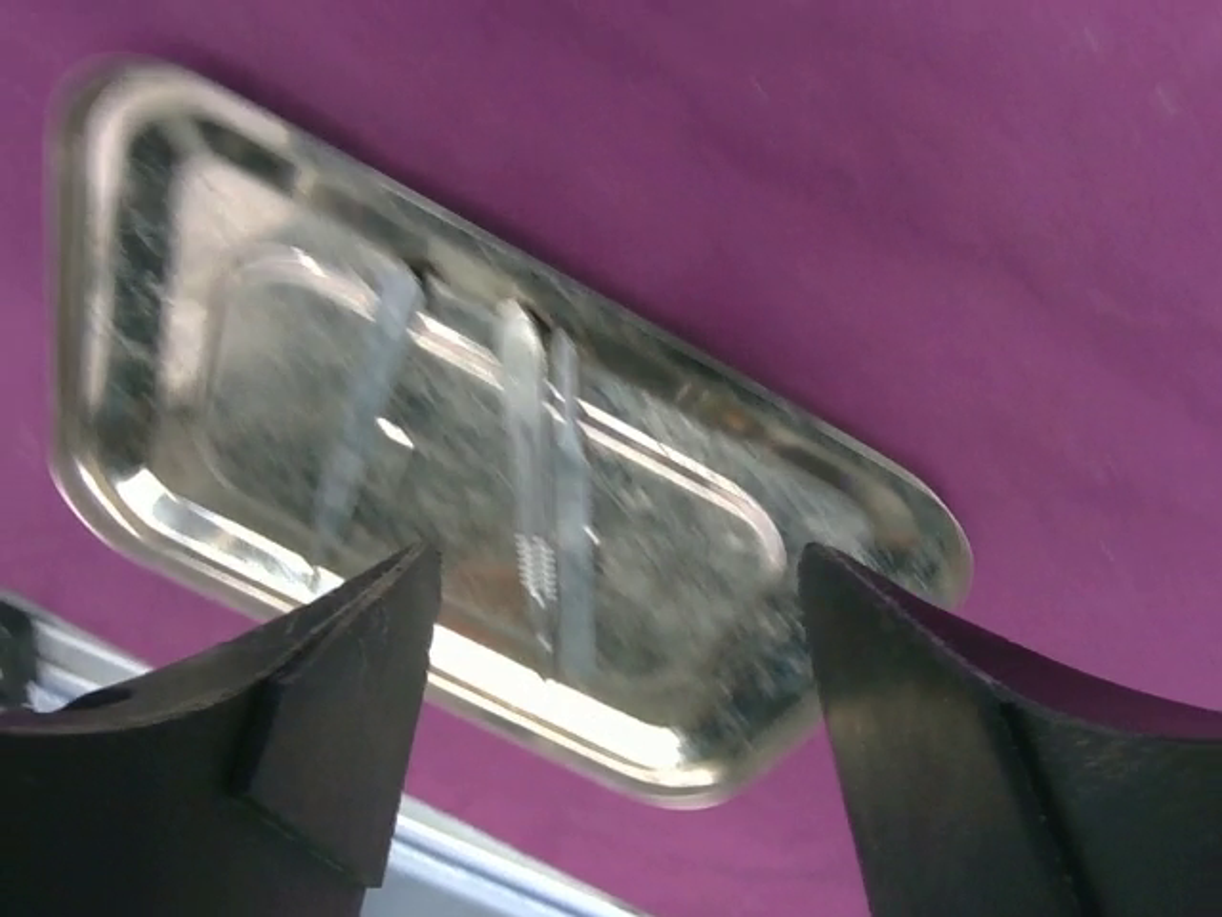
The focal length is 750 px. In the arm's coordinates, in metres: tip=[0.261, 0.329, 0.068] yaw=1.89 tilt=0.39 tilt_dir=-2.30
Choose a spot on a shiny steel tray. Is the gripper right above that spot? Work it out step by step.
Shiny steel tray: at (316, 373)
Going straight down, the gripper lands at: (661, 434)
Offset right in the image ≈ -0.097 m
Offset up in the image ≈ 0.010 m
Image right, in the arm's axes = (cos(yaw), sin(yaw)) = (cos(1.89), sin(1.89)) = (-0.314, 0.949)
Image up, in the arm's axes = (-sin(yaw), cos(yaw)) = (-0.949, -0.314)
Move = offset right × image right + offset up × image up = -0.097 × (-0.314, 0.949) + 0.010 × (-0.949, -0.314) = (0.021, -0.095) m
Goal = tip + move = (0.261, 0.329) + (0.021, -0.095) = (0.282, 0.234) m
Length of the move = √(0.021² + (-0.095)²) = 0.097 m
Lined up (within 0.02 m)? 0.097 ≥ 0.02, so no
